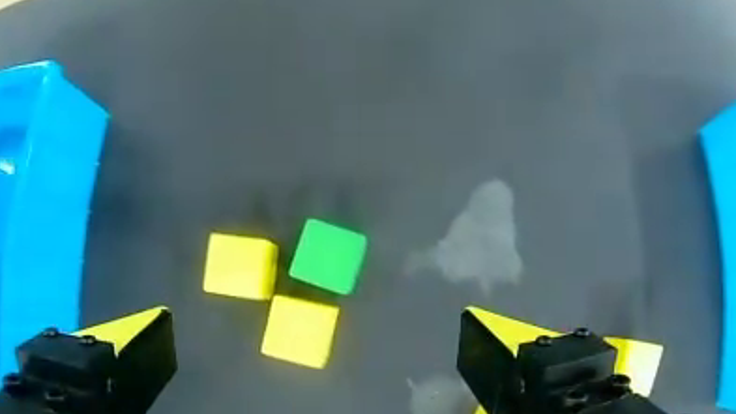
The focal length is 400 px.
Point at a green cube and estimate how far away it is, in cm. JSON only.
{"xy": [330, 255], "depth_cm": 18.3}
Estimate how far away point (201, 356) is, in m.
0.202
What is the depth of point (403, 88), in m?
0.234
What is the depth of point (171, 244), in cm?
22.3
